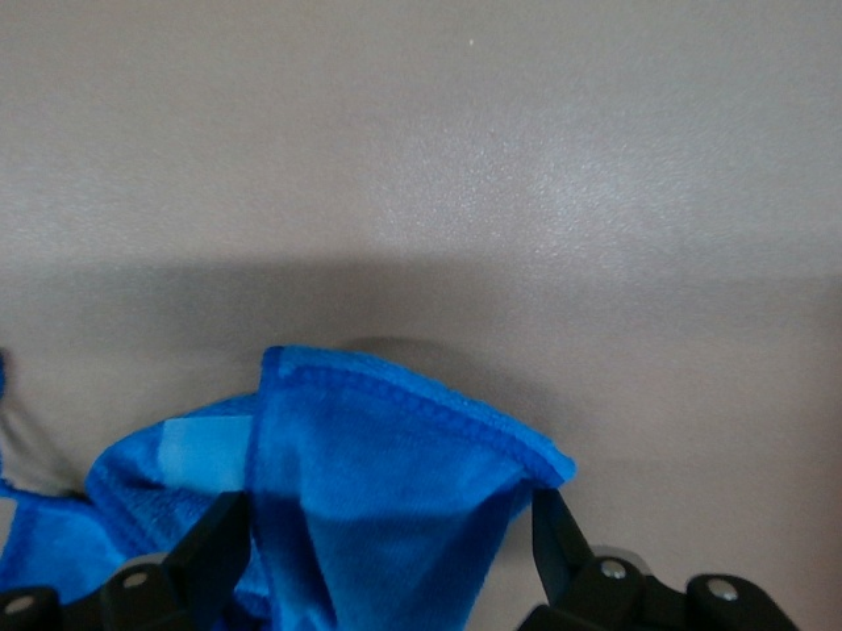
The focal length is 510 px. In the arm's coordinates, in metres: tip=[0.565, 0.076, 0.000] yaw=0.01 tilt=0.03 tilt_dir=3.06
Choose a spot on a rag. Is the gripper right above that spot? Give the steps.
Rag: at (383, 460)
Where the gripper would land: (390, 502)
Gap right in the image ≈ 0.000 m
Gap up in the image ≈ 0.024 m
Image right, in the arm's axes = (cos(yaw), sin(yaw)) = (cos(0.01), sin(0.01)) = (1.000, 0.010)
Image up, in the arm's axes = (-sin(yaw), cos(yaw)) = (-0.010, 1.000)
Move = gap right × image right + gap up × image up = 0.000 × (1.000, 0.010) + 0.024 × (-0.010, 1.000) = (0.000, 0.024) m
Goal = tip + move = (0.565, 0.076) + (0.000, 0.024) = (0.565, 0.100) m
Distance to move = √(0.000² + 0.024²) = 0.024 m
Lined up (within 0.02 m)? 0.024 ≥ 0.02, so no
